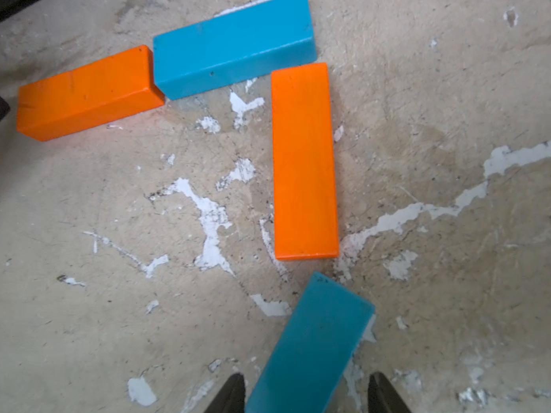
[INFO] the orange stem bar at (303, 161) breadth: 0.03 m
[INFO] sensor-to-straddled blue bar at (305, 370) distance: 0.11 m
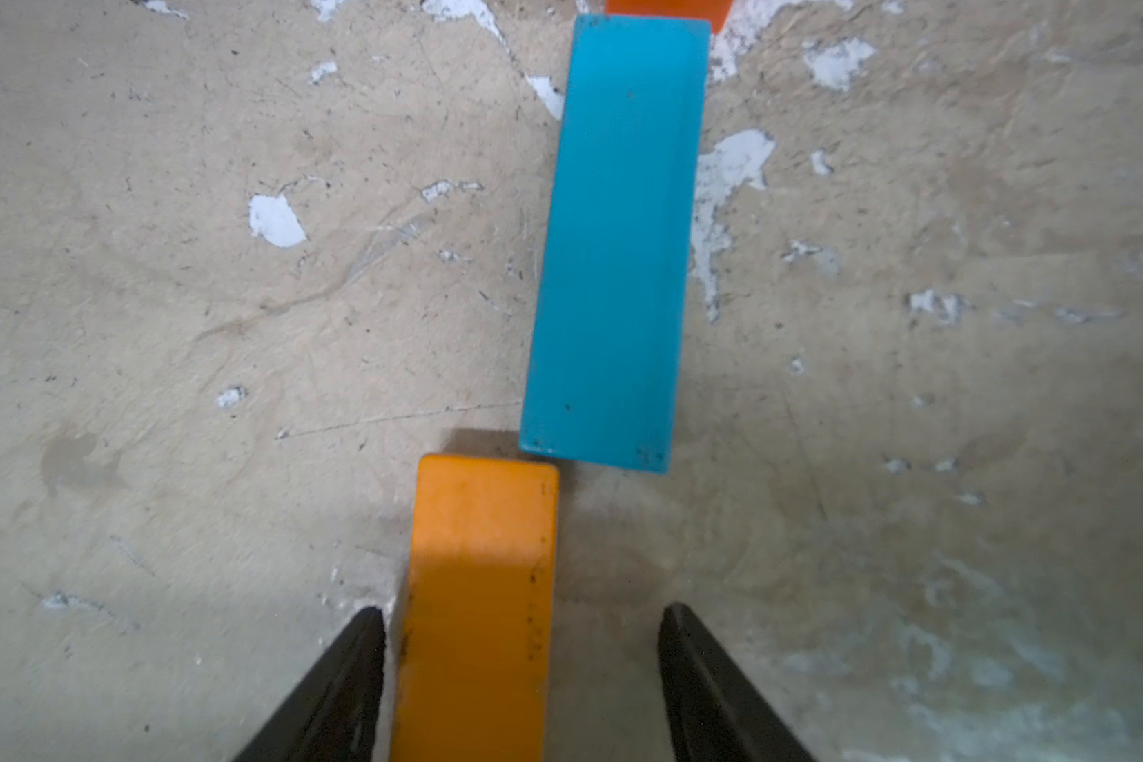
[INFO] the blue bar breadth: 0.03 m
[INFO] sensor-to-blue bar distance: 0.09 m
